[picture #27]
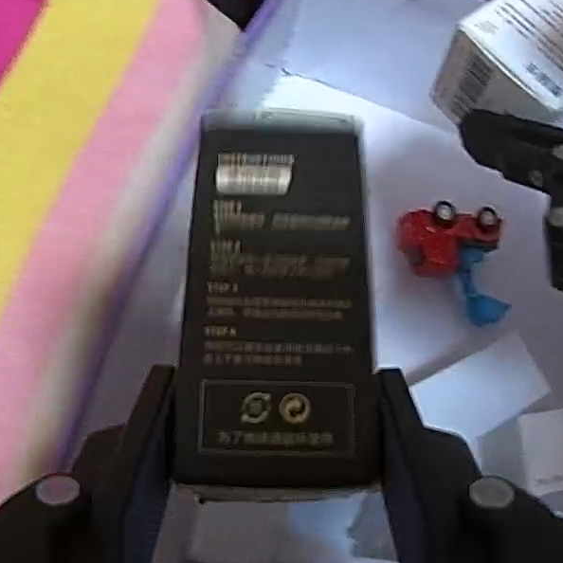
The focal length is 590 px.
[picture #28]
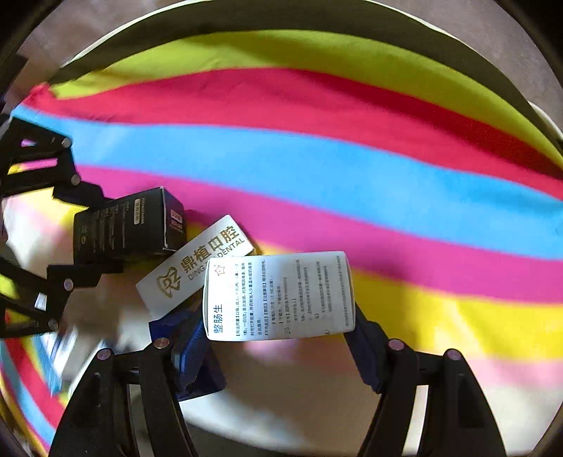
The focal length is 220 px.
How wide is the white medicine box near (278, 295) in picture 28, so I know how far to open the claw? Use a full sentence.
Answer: To grasp the white medicine box near (278, 295) in picture 28, the gripper must open about 1.5 inches.
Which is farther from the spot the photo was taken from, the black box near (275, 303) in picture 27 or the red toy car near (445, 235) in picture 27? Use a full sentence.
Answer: Comparing the black box near (275, 303) in picture 27 with the red toy car near (445, 235) in picture 27, the object at greater depth is the red toy car.
